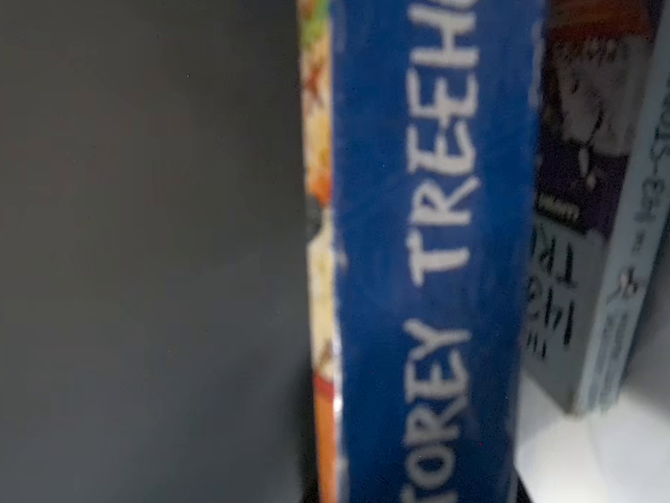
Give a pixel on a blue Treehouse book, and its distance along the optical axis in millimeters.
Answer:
(411, 217), 57 millimeters

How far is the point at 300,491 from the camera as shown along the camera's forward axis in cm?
22.2

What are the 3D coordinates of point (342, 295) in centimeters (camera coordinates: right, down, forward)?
(0.1, 0.4, 5.9)

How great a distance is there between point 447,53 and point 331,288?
0.029m

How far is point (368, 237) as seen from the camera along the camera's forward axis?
0.187 ft

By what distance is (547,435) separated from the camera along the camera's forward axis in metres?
0.167

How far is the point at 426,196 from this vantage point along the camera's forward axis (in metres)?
0.056

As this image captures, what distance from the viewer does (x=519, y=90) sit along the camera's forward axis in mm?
55

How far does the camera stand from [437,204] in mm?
56

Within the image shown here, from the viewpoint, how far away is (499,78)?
54mm

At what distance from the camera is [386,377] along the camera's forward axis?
6.2cm

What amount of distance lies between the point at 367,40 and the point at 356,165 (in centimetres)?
1.3

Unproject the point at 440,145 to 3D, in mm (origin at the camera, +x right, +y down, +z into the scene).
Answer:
(12, -12, 55)
